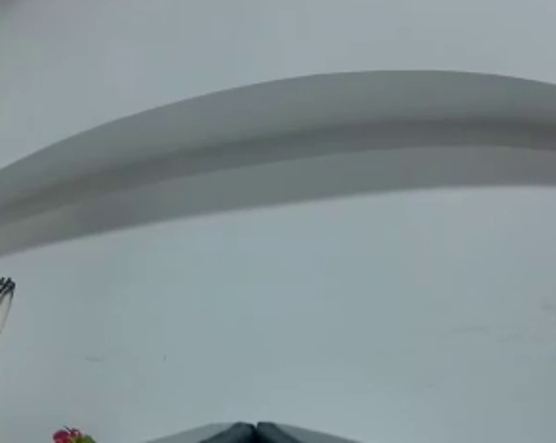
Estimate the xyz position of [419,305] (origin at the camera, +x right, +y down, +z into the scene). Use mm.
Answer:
(271, 150, 501)

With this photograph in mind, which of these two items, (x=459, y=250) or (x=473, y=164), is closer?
(x=459, y=250)

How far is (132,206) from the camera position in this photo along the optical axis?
61.3 centimetres

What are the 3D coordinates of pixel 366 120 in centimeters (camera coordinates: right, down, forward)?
(18.6, -21.6, 60.3)

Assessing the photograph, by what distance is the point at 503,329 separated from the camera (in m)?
0.470

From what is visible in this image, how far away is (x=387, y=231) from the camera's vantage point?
549 mm

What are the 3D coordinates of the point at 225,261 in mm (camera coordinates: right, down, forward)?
(-103, 78, 556)

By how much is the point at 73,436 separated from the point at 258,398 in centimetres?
38.2

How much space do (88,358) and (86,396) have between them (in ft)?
0.303

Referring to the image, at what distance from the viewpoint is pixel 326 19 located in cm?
51.9

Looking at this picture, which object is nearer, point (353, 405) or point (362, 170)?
point (353, 405)

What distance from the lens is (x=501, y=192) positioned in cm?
55.5

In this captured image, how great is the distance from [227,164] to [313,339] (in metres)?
0.402

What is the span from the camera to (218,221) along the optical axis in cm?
58.3

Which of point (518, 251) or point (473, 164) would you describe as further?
point (473, 164)

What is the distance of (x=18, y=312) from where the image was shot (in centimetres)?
56.8

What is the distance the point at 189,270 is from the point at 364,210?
1.216ft

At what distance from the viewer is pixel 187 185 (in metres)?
0.614

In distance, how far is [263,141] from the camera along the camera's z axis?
2.060ft

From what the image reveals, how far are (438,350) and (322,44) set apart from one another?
0.597 m

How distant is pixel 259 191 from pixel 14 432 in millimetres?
939
